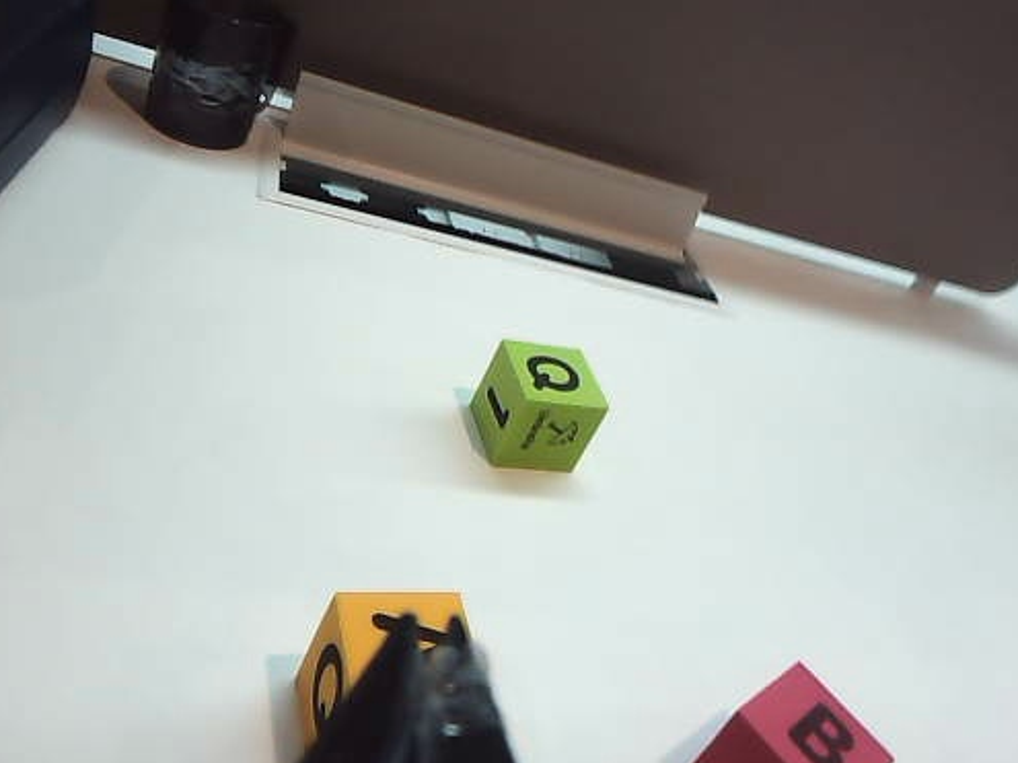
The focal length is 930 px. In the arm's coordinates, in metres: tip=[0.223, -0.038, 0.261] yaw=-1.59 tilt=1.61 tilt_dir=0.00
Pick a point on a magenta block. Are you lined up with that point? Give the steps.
Magenta block: pixel (794, 733)
Where the gripper would land if it went straight down: below the image
Gap right in the image: about 0.189 m
Gap up in the image: about 0.182 m
Image right, in the arm's axes = (cos(yaw), sin(yaw)) = (cos(-1.59), sin(-1.59)) = (-0.019, -1.000)
Image up, in the arm's axes = (-sin(yaw), cos(yaw)) = (1.000, -0.019)
Move = gap right * image right + gap up * image up = 0.189 * (-0.019, -1.000) + 0.182 * (1.000, -0.019) = (0.178, -0.192) m
Target = tip + move = (0.223, -0.038) + (0.178, -0.192) = (0.401, -0.230) m
Distance to move = sqrt(0.178^2 + (-0.192)^2) = 0.262 m
Lined up (within 0.02 m)? 0.262 >= 0.02, so no
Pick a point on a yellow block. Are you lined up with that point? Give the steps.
Yellow block: pixel (323, 685)
Where the gripper would land if it went straight down: below the image
Gap right in the image: about 0.008 m
Gap up in the image: about 0.163 m
Image right, in the arm's axes = (cos(yaw), sin(yaw)) = (cos(-1.59), sin(-1.59)) = (-0.019, -1.000)
Image up, in the arm's axes = (-sin(yaw), cos(yaw)) = (1.000, -0.019)
Move = gap right * image right + gap up * image up = 0.008 * (-0.019, -1.000) + 0.163 * (1.000, -0.019) = (0.163, -0.011) m
Target = tip + move = (0.223, -0.038) + (0.163, -0.011) = (0.386, -0.049) m
Distance to move = sqrt(0.163^2 + (-0.011)^2) = 0.163 m
Lined up (within 0.02 m)? 0.163 >= 0.02, so no
